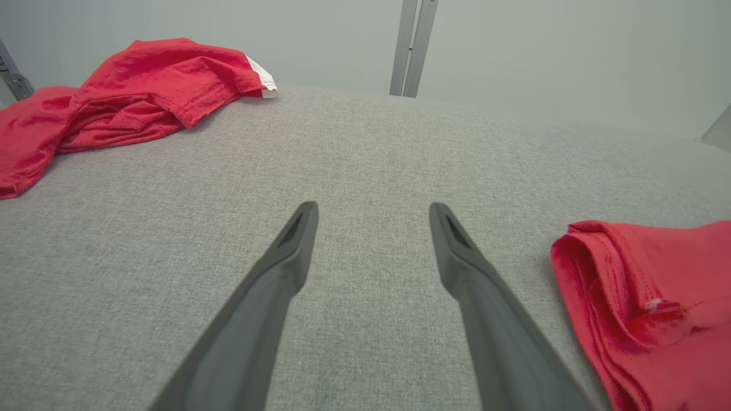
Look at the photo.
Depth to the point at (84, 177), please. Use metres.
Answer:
0.222 m.
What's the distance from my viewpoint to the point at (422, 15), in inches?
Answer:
The point at (422, 15) sits about 24.7 in away.
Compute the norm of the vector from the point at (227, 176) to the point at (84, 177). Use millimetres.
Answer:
Around 119 mm.
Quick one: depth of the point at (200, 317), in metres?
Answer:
Its depth is about 0.154 m.
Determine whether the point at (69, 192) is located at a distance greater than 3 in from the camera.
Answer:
Yep.
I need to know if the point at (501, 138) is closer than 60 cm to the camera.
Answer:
Yep.
